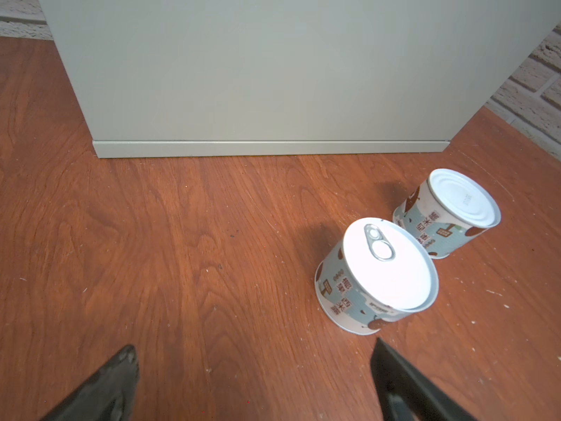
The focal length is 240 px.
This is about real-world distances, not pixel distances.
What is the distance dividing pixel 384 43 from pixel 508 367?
0.318 meters

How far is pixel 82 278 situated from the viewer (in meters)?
0.175

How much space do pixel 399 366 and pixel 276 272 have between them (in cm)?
15.4

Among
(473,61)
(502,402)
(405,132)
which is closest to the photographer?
(502,402)

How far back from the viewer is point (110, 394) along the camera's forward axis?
0.067m

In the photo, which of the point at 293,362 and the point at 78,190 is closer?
the point at 293,362

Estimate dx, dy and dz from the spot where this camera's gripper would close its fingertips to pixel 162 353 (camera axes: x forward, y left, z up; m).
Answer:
(0.071, 0.076, -0.044)

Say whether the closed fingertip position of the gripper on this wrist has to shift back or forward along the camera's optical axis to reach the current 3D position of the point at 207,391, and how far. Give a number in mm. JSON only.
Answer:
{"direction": "forward", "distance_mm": 66}

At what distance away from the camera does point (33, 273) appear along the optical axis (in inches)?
6.57

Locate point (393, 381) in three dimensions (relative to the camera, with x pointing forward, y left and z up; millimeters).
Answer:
(80, -37, -53)

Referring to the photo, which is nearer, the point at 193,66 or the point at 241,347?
the point at 241,347

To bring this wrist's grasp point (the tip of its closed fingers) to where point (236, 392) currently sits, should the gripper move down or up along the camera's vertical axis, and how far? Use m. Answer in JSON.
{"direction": "down", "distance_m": 0.068}

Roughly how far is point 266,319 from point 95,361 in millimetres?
128

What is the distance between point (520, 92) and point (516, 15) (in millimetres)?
471

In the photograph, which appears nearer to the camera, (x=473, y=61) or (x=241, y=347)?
(x=241, y=347)

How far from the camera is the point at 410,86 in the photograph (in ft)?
1.057

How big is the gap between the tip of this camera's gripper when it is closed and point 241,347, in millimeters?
103

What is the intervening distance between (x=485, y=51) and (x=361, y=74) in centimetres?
16.0

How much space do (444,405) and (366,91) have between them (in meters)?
0.307

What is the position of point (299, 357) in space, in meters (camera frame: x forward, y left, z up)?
(0.189, -0.014, -0.111)

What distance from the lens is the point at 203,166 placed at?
11.16 inches

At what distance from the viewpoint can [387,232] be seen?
213mm

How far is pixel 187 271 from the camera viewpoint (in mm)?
203

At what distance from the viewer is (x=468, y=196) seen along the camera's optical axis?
0.278m

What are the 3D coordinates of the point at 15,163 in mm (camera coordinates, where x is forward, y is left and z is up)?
(217, 274, 46)

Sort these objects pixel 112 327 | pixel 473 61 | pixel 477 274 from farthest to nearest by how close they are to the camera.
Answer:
1. pixel 473 61
2. pixel 477 274
3. pixel 112 327

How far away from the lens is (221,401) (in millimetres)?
157
